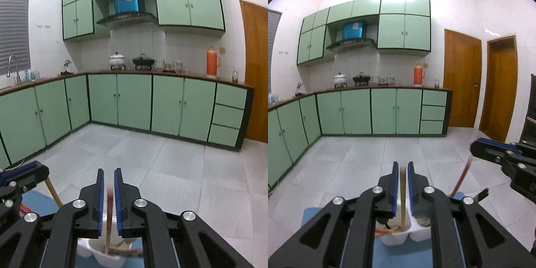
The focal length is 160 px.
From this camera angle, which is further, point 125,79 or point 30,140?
point 125,79

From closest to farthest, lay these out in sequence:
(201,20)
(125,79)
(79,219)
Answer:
(79,219) < (201,20) < (125,79)

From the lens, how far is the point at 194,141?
6.049 feet

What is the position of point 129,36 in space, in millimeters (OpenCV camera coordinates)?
(-9, -1507, 2096)

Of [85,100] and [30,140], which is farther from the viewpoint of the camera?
[85,100]

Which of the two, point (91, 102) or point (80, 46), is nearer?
point (91, 102)

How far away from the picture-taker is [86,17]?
68.35 inches

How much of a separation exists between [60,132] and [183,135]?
1.51m

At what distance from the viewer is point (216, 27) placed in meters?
1.26

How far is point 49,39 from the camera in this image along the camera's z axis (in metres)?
1.80

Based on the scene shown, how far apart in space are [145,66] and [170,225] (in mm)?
2138

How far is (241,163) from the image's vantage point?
4.707ft

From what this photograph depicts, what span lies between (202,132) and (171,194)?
37.33 inches

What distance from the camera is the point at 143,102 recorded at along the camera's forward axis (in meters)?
1.91

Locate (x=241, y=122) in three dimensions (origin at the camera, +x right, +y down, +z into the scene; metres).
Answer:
(1.254, -0.127, 1.493)

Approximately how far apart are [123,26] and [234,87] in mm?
1778

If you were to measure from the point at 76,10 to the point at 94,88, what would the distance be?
1308 millimetres

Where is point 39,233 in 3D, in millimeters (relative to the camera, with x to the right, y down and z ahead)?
(-43, 49, 54)

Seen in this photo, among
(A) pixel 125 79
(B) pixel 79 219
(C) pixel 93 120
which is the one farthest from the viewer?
(C) pixel 93 120

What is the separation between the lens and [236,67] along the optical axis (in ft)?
5.60

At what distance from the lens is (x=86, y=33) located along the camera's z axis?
187.2 cm

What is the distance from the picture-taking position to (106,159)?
4.961 ft

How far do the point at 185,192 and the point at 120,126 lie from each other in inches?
52.93
